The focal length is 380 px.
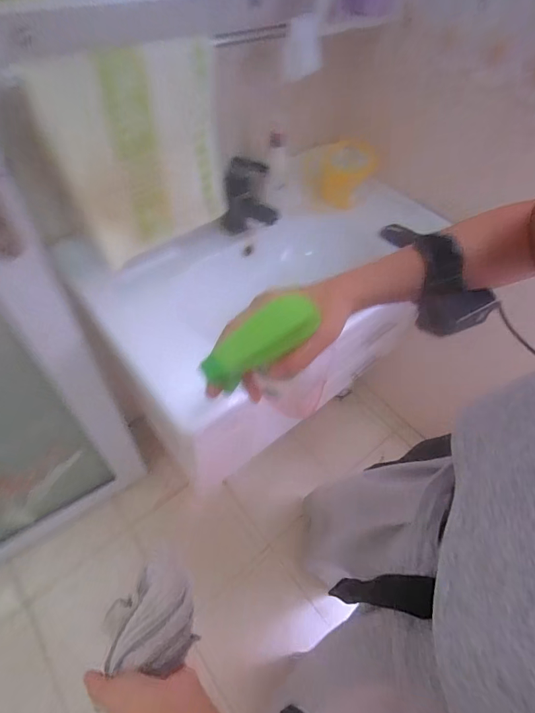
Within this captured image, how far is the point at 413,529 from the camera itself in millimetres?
358

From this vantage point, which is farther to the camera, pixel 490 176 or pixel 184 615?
pixel 490 176

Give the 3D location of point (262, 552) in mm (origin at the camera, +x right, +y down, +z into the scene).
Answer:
(-16, 578, 1158)

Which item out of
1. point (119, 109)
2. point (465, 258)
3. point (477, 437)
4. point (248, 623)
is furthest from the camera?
point (248, 623)

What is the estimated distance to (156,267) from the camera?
81.3 cm

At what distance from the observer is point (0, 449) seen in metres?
0.829

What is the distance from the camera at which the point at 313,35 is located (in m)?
0.700

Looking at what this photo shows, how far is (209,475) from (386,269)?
1.006 meters

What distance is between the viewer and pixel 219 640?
0.995 m

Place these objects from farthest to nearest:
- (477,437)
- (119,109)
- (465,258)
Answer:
(119,109) > (465,258) > (477,437)

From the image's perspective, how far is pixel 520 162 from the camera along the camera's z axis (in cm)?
66.7

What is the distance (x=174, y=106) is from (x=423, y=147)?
58.8 centimetres

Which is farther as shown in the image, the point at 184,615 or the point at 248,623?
the point at 248,623

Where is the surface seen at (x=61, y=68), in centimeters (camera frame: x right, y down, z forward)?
(-27.0, -37.8, 48.0)

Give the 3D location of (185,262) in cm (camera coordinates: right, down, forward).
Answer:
(-18.6, -21.5, 85.6)

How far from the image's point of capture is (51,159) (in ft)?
1.827

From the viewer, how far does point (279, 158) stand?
0.872 m

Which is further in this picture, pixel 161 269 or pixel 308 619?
pixel 308 619

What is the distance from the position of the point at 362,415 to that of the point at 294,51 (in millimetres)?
1171

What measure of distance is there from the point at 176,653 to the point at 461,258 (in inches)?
17.87

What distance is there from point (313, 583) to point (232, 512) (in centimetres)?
30.2

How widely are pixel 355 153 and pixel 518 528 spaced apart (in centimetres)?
95.0

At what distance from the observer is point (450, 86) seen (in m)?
0.788
